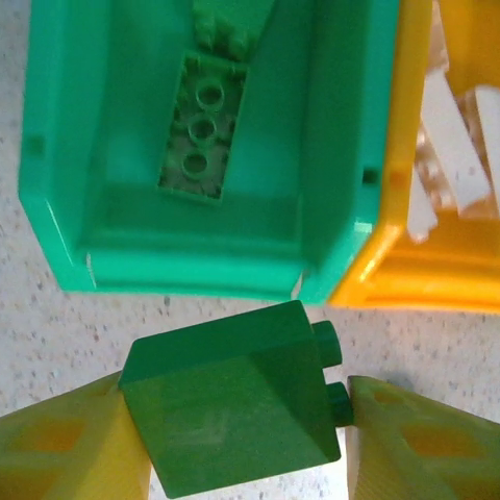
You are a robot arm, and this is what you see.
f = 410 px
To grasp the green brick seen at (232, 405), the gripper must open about 3.7 centimeters.
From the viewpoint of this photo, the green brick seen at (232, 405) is 8.0 centimeters away.
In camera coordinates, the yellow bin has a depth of 22.3 centimeters.
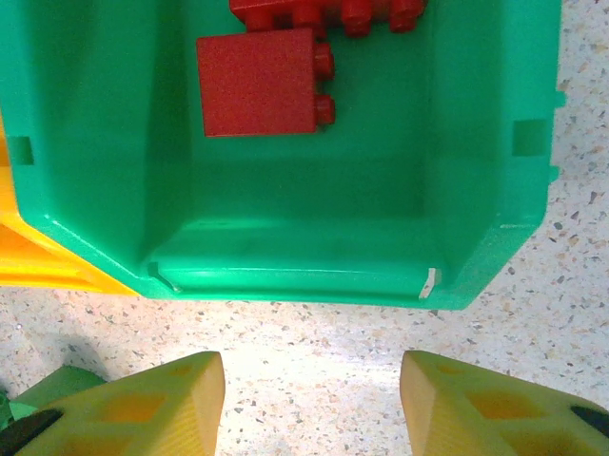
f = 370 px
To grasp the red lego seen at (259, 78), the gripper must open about 3.1 centimeters.
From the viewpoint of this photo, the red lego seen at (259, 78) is 11.9 centimeters away.
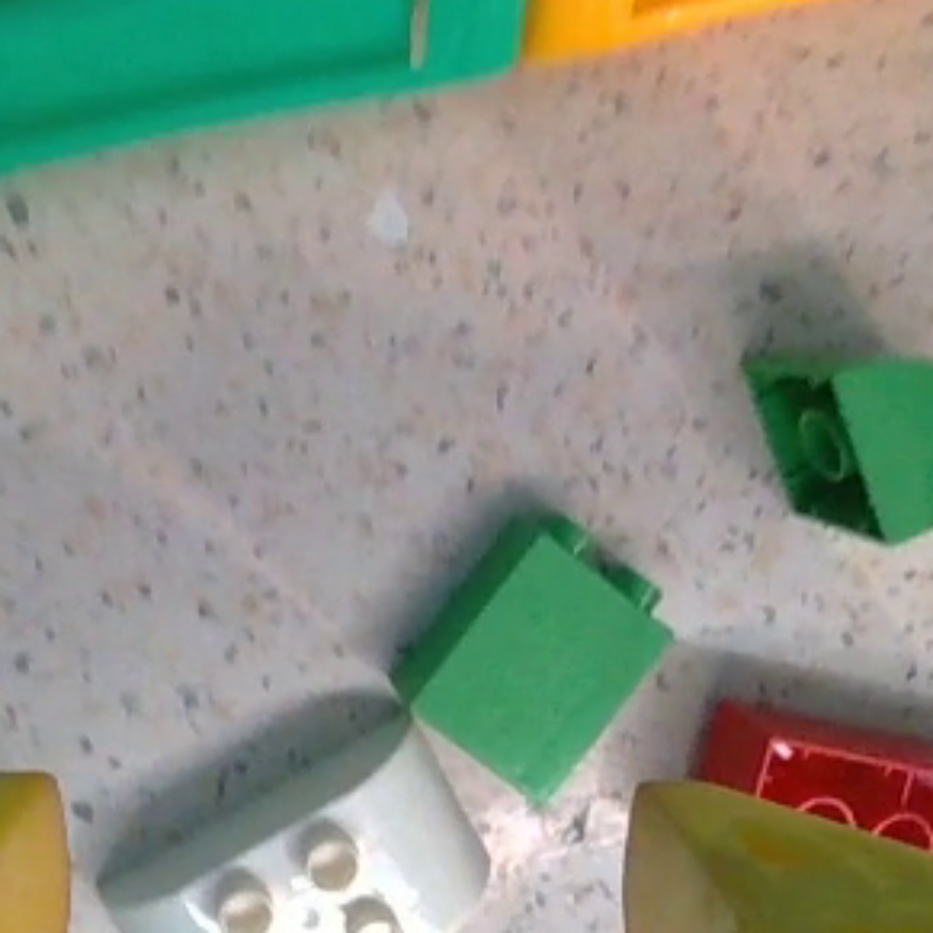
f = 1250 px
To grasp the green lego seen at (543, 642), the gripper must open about 3.4 centimeters.
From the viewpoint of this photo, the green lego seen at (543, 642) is 21.3 centimeters away.
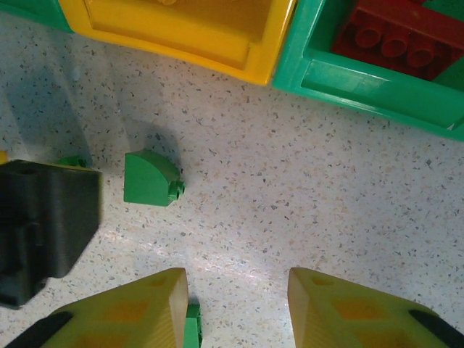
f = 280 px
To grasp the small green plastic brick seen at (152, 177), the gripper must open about 3.7 centimeters.
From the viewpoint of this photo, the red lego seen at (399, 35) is 15.2 centimeters away.
